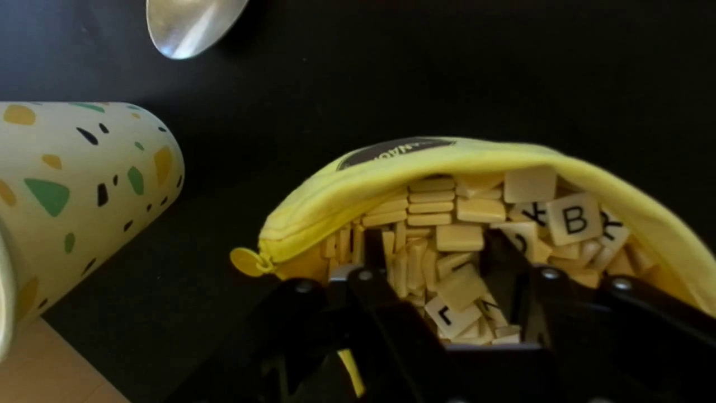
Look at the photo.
The camera sees point <193, 300> at a depth of 24 centimeters.
From the camera's viewpoint, the farther of point <636, 166> and point <77, 318> is point <77, 318>.
Measured from the camera, point <255, 234> is 22 centimeters away.
Looking through the camera, point <468, 93> is about 18 centimeters away.
The camera sees point <133, 74> at a depth of 20 centimeters.
From the viewpoint of this photo, point <560, 102> is 18 centimeters away.
A string stretched from point <255, 234> to point <77, 318> would measure 14 centimeters.
